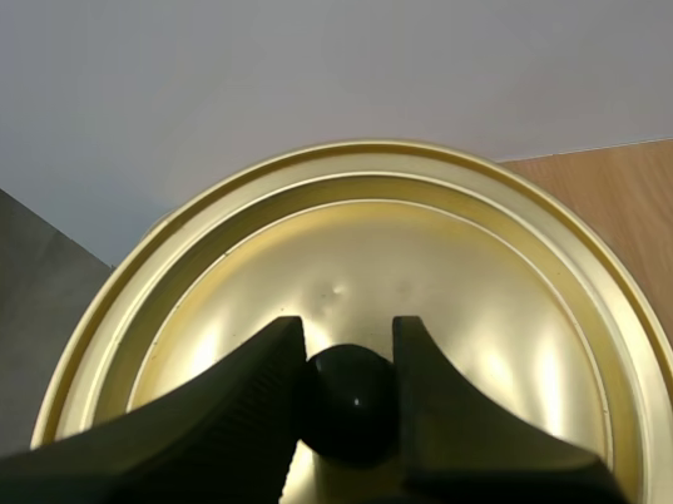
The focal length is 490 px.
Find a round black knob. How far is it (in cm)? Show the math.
Location: (346, 393)
Opposite edges: (346, 345), (346, 463)
Size in pixels = 463 - 345 = 118 px
True size ≈ 2.6 cm
Depth = focal length * true size / size in pixels = 490 * 2.6 / 118 = 10.8 cm
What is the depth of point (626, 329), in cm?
13.0
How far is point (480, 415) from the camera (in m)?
0.07
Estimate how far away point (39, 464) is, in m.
0.06
